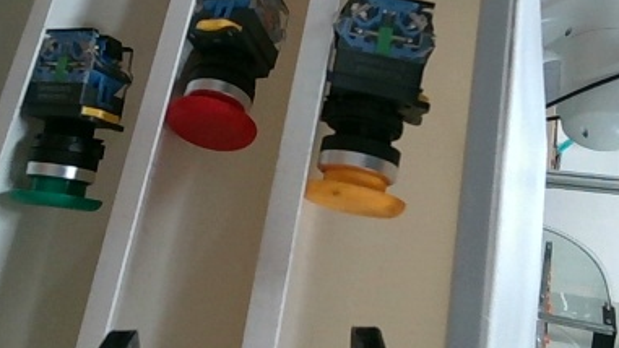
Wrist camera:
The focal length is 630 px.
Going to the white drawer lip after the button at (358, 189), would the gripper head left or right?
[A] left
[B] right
[B]
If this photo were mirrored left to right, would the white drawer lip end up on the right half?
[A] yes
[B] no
[B]
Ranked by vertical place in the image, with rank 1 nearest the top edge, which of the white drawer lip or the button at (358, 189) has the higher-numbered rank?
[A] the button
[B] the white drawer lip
[A]
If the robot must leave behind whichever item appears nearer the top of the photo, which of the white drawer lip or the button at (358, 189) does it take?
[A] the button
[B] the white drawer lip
[A]
